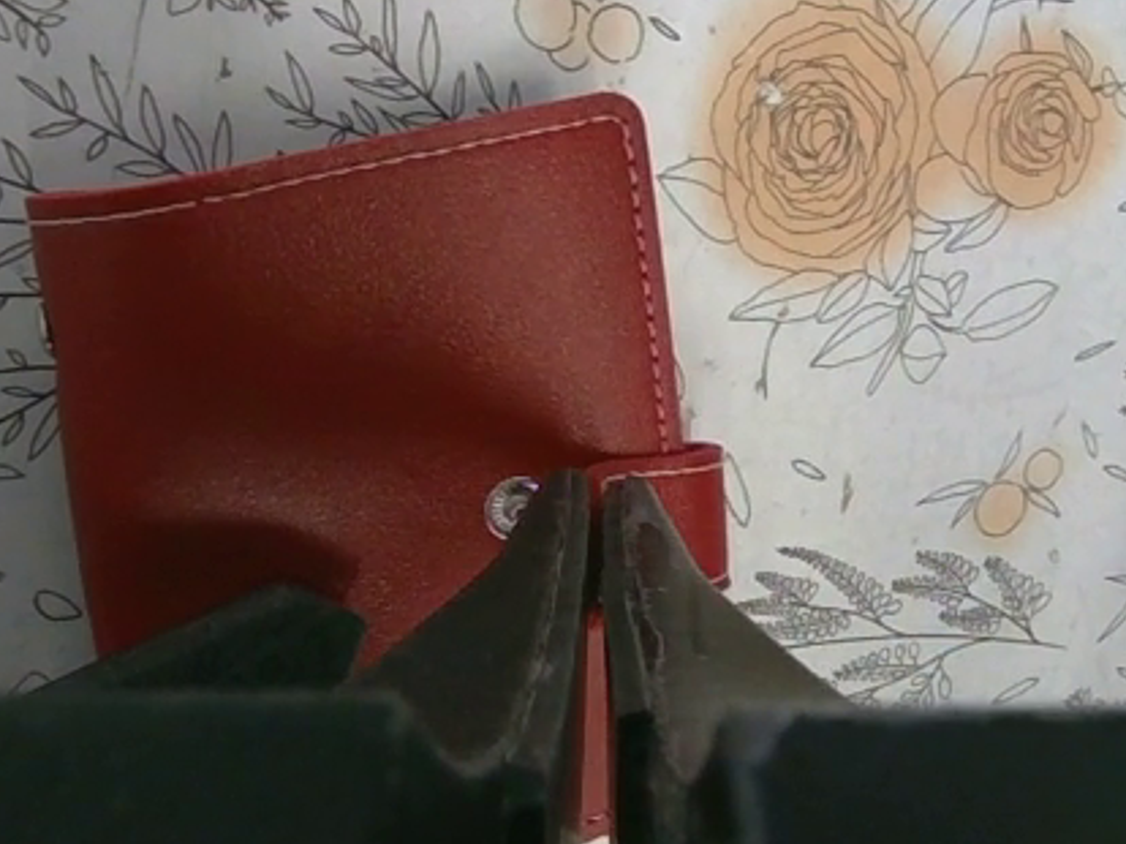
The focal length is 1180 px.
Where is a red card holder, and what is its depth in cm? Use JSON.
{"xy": [365, 333], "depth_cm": 14.5}
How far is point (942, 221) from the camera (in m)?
0.19
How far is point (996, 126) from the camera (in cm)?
19.3
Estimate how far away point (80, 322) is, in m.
0.14
